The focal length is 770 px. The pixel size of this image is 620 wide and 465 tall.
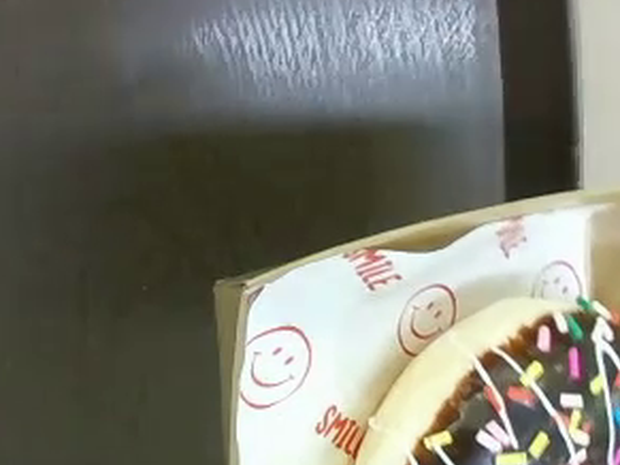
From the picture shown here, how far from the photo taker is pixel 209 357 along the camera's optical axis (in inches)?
10.82

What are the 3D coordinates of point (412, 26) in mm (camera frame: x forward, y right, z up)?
(254, 35, 70)

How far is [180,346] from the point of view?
0.893 ft

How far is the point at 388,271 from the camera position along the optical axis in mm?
153

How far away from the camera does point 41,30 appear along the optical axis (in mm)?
236

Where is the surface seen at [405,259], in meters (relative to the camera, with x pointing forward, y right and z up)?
(0.154, 0.019, -0.005)

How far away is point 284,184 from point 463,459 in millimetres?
132

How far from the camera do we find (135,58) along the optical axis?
0.800 feet

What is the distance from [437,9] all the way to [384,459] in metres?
0.160

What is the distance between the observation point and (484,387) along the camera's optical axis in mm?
157

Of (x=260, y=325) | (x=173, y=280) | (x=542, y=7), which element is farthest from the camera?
(x=173, y=280)

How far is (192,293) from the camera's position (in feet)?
0.879

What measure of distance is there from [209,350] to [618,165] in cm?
17.1

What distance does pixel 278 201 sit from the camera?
264 millimetres

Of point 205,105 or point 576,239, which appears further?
point 205,105

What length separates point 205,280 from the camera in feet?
0.877

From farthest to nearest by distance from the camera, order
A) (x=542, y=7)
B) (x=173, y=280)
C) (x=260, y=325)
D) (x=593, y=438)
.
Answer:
(x=173, y=280), (x=542, y=7), (x=593, y=438), (x=260, y=325)

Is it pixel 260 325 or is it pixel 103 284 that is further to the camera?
pixel 103 284

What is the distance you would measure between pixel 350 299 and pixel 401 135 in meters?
0.125

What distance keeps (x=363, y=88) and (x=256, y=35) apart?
4.0 cm

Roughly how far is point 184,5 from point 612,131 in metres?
0.163

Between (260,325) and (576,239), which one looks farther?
(576,239)

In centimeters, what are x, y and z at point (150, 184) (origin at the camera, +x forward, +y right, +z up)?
(25.5, -5.3, 1.7)
